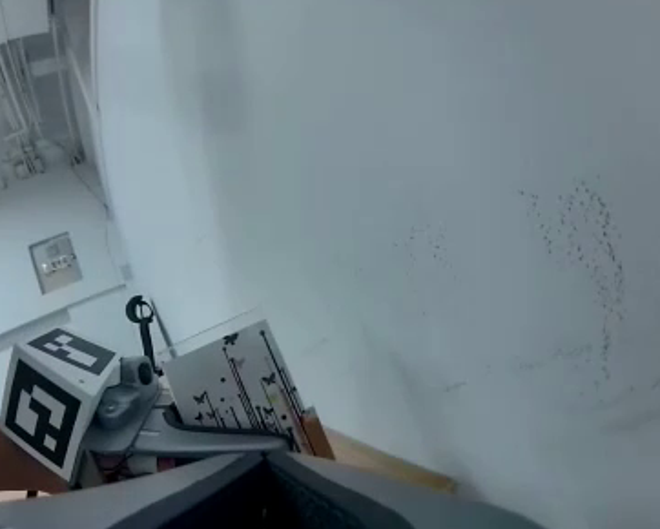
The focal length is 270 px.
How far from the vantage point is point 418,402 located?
0.202 meters

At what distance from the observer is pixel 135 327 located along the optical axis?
2.356 meters

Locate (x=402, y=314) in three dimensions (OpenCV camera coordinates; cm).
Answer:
(5.2, 3.5, 19.9)

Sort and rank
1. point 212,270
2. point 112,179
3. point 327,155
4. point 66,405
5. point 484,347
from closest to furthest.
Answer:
point 66,405
point 484,347
point 327,155
point 212,270
point 112,179

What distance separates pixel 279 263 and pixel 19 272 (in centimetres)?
327.3

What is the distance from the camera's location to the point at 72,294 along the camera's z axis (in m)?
2.008

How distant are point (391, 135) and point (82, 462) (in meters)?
0.273

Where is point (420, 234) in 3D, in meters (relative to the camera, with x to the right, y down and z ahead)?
(0.056, -0.019, 0.176)

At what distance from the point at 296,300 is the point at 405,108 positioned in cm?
20.4

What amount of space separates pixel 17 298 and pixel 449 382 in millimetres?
3421

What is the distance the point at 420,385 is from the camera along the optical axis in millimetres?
198

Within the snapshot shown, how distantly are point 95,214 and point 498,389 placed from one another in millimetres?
3407

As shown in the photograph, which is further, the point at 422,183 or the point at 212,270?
the point at 212,270

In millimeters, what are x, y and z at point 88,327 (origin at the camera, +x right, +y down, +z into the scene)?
(-2405, 554, 2055)

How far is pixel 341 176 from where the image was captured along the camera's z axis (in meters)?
0.208

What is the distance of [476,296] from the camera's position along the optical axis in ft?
0.520

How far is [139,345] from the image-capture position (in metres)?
2.335

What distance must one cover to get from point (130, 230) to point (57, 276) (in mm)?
1723

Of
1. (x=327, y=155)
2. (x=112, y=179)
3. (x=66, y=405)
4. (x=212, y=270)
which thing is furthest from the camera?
(x=112, y=179)

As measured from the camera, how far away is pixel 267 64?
0.742ft

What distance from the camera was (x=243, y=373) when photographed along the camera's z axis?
0.160 metres

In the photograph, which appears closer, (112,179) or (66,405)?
(66,405)

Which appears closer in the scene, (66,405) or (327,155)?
(66,405)
